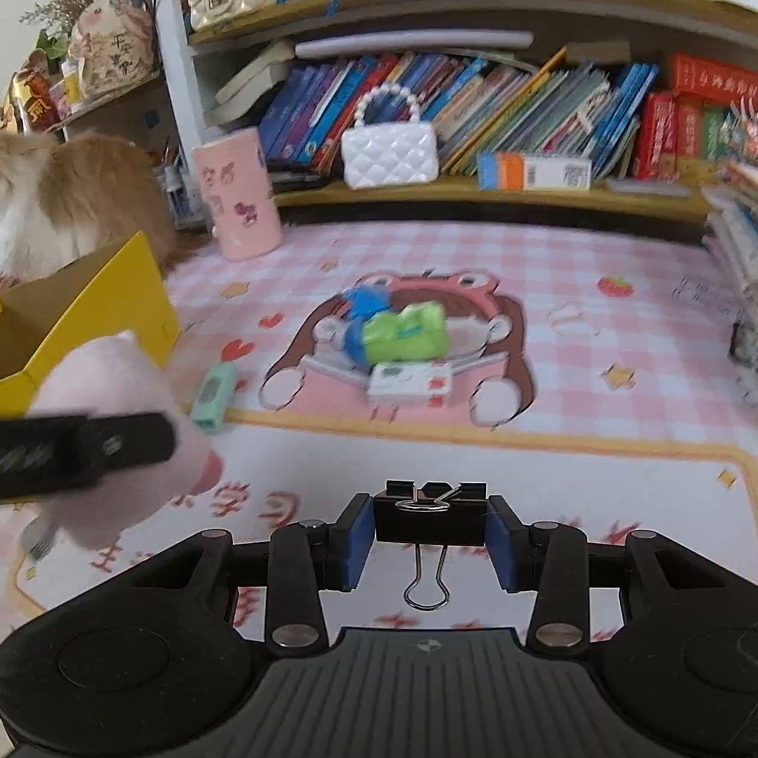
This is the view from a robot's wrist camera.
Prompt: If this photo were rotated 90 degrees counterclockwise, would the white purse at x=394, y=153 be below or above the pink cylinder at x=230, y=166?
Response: above

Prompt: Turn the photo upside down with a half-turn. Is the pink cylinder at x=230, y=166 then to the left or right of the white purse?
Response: right

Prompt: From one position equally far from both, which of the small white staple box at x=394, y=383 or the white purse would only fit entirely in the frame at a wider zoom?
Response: the white purse

